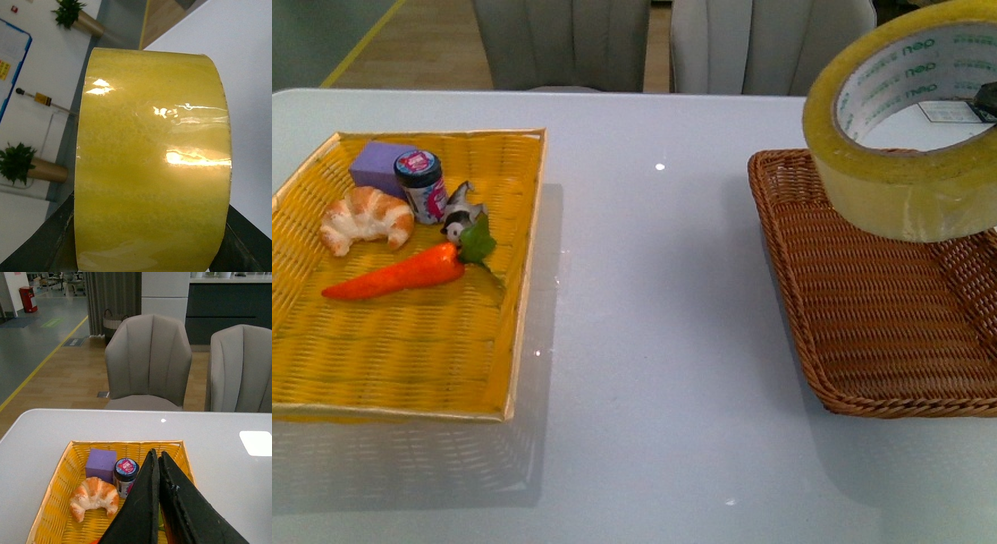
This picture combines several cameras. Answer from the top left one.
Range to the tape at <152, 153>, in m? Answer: roughly 0.069 m
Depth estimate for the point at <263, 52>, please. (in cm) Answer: roughly 41.7 cm
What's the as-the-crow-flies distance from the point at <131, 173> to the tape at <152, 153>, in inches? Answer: roughly 0.3 in
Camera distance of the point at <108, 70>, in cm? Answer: roughly 7.7 cm
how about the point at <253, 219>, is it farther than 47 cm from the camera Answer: no
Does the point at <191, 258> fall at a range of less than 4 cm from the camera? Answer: no
